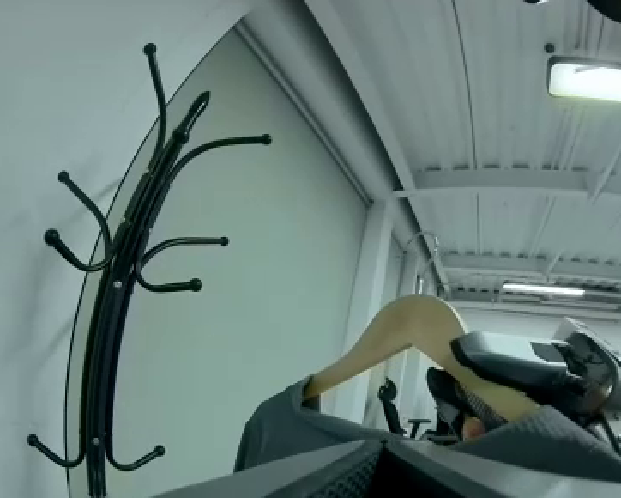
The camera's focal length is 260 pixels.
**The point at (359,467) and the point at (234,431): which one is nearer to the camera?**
point at (359,467)

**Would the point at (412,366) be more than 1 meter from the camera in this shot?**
yes

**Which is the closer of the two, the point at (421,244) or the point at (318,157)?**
point at (318,157)

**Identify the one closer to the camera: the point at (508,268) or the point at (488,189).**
point at (488,189)

